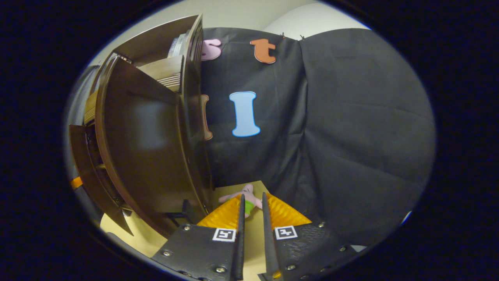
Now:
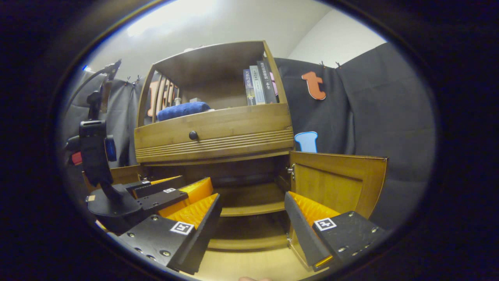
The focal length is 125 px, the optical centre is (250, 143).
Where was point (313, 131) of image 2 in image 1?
[251, 91]
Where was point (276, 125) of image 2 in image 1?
[164, 74]
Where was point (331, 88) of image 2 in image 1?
[285, 54]
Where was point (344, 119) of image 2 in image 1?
[294, 84]
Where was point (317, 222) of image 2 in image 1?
on the gripper
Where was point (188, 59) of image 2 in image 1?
out of view
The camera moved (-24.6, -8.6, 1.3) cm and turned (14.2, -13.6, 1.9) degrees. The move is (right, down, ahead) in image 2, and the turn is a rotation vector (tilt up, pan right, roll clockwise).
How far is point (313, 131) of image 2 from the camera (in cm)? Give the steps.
Match in image 1: (251, 91)
Lens distortion: too large to triangulate
Estimated depth ≈ 75.5 cm
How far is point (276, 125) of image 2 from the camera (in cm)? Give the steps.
Match in image 1: (164, 74)
Lens distortion: too large to triangulate
Estimated depth ≈ 32.1 cm
